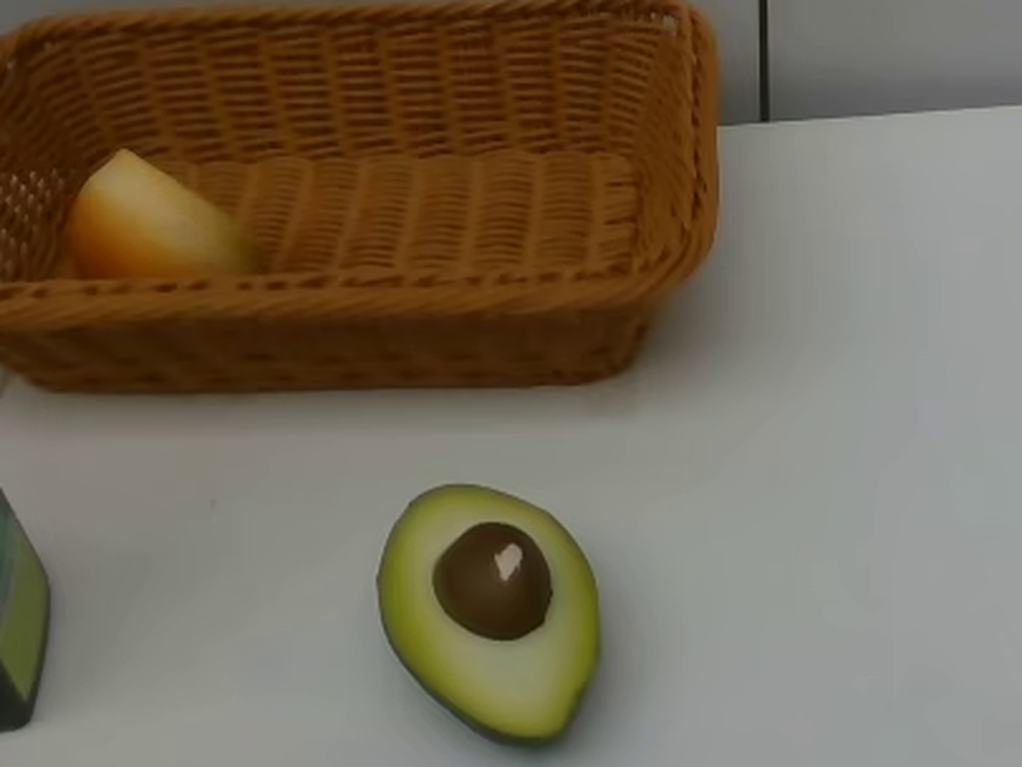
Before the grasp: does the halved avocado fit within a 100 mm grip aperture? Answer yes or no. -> yes
